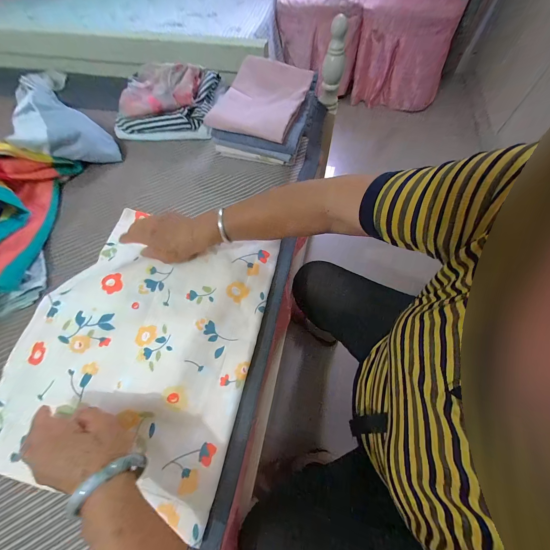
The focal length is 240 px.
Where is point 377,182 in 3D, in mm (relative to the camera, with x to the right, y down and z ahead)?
(124, -112, 297)

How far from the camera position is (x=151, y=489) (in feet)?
0.990

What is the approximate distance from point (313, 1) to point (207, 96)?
1.147 metres

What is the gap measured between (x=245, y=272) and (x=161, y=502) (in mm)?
320

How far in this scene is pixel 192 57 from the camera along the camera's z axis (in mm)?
701

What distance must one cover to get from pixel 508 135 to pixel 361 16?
945 millimetres

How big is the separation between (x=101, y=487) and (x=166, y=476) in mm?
96

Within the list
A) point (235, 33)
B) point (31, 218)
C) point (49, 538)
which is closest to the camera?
point (49, 538)

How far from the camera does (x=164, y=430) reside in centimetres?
32.9

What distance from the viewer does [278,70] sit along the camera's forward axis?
566 mm

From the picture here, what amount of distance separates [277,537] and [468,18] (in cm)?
227.8

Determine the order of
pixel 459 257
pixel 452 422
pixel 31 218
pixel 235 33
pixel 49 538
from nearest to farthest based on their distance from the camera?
pixel 452 422 < pixel 459 257 < pixel 49 538 < pixel 31 218 < pixel 235 33

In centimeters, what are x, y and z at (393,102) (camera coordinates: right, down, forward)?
(77.1, -111.9, 159.8)

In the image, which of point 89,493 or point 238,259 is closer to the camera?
point 89,493

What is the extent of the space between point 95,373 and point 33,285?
23.5 centimetres

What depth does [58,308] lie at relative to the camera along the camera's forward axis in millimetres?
383

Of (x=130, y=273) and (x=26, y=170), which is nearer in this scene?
(x=130, y=273)

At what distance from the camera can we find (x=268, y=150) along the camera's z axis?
0.547 metres

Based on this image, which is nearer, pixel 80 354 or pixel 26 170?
pixel 80 354

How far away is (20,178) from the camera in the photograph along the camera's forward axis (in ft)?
1.719

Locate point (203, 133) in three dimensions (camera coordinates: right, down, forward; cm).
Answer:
(-17.8, -35.2, 61.3)

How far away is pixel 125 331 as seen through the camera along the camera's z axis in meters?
0.376

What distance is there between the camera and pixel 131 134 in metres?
0.628
